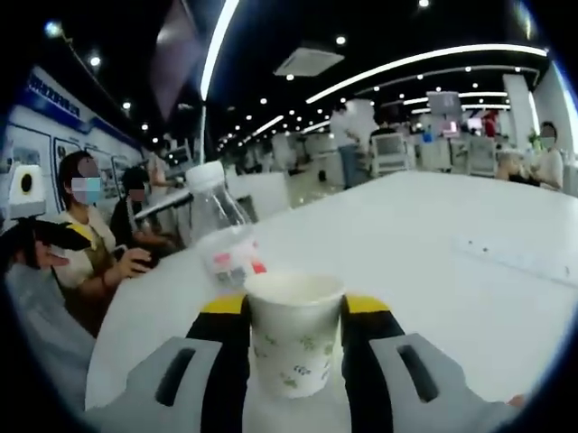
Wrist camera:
- From the camera, how far is the red-and-white label seen at x=236, y=261?
[a] 43.1 cm
[b] 14.6 cm
[c] 25.1 cm
[d] 74.0 cm
- b
- The white counter seen at x=433, y=261 — depth?
[a] 21.1 cm
[b] 36.0 cm
- a
- Compute the depth of the spot at x=223, y=231 in camera coordinates.
[a] 7.9 cm
[b] 14.4 cm
[c] 26.2 cm
- b
- What is the Euclidean distance between the red-and-white label seen at x=236, y=261 and the white counter seen at x=433, y=261?
[a] 25.2 cm
[b] 51.9 cm
- a
- Of the two, the spot at x=183, y=71 and the spot at x=390, y=182, which one is farther back?
[a] the spot at x=390, y=182
[b] the spot at x=183, y=71
- a
- how far away is the spot at x=441, y=166 from the spot at x=382, y=283
[a] 642.5 cm
[b] 368.3 cm
- b
